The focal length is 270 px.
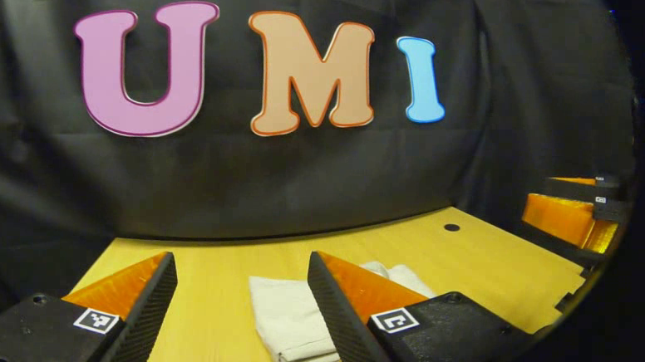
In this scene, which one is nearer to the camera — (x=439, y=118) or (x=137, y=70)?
(x=137, y=70)

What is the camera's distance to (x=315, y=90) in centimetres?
56.4

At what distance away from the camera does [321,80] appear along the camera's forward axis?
56.1 centimetres

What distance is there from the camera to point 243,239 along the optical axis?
0.68 metres

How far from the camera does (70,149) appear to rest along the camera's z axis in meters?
0.36

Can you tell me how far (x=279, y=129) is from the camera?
0.56 metres

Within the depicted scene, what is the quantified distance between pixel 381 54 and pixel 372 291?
2.204 feet

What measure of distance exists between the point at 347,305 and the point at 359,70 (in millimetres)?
621

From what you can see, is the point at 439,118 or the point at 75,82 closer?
the point at 75,82

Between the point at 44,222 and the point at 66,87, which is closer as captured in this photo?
the point at 66,87

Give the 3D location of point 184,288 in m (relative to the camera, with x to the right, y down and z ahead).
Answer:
(-0.259, 0.266, 0.457)

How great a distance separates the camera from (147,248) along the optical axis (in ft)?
1.83

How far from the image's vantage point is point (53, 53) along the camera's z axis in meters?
0.26

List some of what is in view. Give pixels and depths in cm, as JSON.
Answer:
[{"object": "folded trousers", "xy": [292, 327], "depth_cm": 39.9}]

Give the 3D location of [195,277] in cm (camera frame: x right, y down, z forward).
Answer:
(-25.5, 25.2, 50.0)

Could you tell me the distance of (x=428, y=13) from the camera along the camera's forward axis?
0.64 metres

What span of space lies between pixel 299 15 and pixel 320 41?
85 mm

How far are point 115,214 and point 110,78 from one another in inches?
14.06
